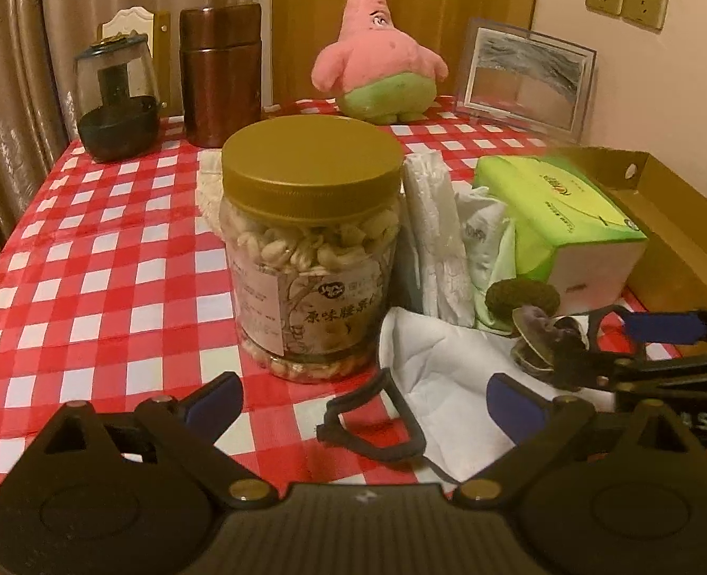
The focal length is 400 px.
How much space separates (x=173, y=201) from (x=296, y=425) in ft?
0.952

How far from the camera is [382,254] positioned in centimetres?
20.4

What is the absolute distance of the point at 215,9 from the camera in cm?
37.8

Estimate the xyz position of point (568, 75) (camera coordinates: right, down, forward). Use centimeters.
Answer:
(34.8, -34.5, 50.7)

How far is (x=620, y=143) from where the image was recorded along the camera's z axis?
0.512m

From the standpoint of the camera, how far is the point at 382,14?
19.90 inches

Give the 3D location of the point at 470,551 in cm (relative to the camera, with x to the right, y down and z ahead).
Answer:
(1.6, 3.7, 4.4)

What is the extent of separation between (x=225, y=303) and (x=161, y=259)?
0.286 ft

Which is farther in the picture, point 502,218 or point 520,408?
point 502,218

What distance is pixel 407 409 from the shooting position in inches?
8.64

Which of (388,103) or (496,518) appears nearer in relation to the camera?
(496,518)

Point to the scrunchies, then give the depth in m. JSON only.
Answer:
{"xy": [523, 298], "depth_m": 0.228}

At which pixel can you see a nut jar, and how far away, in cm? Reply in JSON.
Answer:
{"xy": [307, 258], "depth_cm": 18.6}

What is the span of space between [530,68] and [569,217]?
44.0 centimetres

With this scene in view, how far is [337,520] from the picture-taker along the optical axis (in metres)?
0.052

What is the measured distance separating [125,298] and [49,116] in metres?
1.449

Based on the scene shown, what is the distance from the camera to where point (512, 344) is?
229 mm

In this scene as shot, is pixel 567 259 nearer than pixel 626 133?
Yes

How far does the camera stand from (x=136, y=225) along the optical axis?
35.9 cm
